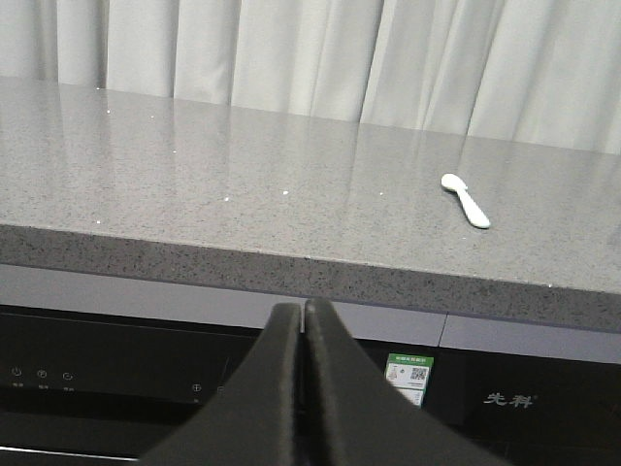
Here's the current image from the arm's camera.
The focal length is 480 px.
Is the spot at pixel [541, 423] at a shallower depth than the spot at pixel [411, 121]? yes
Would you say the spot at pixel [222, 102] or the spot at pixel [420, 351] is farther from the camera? spot at pixel [222, 102]
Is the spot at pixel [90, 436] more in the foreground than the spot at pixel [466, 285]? no
